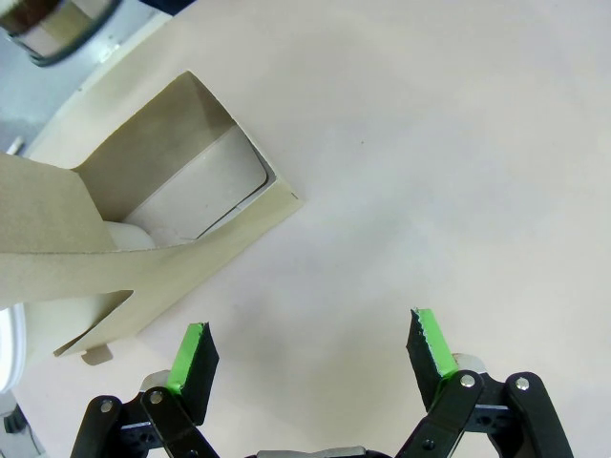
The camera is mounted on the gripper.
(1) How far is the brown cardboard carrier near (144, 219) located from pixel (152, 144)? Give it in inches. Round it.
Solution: 3
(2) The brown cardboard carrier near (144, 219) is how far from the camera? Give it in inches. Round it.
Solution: 10
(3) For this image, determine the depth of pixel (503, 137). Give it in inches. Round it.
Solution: 9
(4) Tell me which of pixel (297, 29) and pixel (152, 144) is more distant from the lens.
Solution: pixel (297, 29)
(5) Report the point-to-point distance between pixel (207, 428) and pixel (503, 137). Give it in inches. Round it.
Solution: 13
